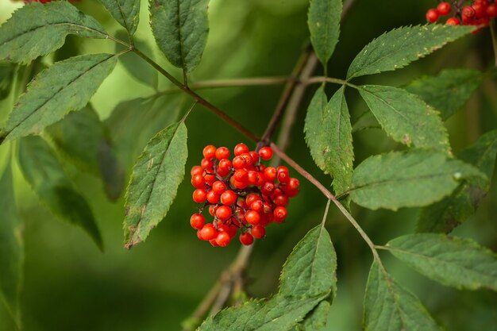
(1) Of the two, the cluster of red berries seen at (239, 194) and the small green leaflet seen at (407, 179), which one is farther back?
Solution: Of the cluster of red berries seen at (239, 194) and the small green leaflet seen at (407, 179), the one farther from the camera is the cluster of red berries.
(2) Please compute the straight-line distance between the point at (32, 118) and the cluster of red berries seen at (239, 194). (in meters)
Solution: Taking depth into account, the point at (32, 118) and the cluster of red berries seen at (239, 194) are 0.082 m apart.
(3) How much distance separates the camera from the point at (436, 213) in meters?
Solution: The camera sees the point at (436, 213) at a depth of 0.311 m.
